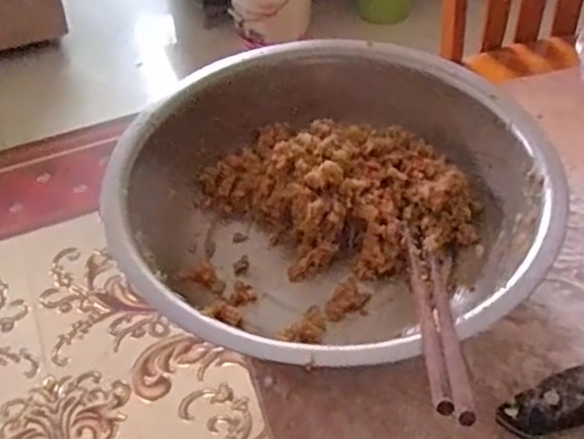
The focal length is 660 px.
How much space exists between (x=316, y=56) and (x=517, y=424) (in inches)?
11.89

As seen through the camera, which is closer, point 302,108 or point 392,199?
point 392,199

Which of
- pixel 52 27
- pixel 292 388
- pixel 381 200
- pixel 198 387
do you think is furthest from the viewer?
pixel 52 27

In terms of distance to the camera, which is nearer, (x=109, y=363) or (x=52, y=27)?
(x=109, y=363)

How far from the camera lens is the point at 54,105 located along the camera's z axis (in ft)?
6.755

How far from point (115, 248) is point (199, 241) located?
100 millimetres

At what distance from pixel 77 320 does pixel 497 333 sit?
1101 millimetres

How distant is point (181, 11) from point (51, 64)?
0.686 m

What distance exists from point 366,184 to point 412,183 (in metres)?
0.033

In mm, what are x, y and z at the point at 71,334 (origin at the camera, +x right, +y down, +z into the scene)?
(-445, 232, 1337)

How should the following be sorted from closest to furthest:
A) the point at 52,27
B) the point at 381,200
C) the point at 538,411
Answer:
the point at 538,411 → the point at 381,200 → the point at 52,27

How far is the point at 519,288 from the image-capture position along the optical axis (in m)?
0.351

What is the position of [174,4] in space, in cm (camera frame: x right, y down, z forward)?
(-45.4, -83.2, 256.6)

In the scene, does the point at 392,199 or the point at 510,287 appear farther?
the point at 392,199

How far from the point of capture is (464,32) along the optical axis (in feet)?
3.952

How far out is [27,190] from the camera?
1.617 metres

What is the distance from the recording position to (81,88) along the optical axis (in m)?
2.094

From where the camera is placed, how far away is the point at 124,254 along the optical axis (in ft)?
1.233

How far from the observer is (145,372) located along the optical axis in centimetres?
125.5

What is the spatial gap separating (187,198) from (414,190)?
0.545 ft

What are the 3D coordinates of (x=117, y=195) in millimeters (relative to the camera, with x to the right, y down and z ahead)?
(-110, -15, 416)

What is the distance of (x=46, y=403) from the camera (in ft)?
4.044

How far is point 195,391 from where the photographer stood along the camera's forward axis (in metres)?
1.223
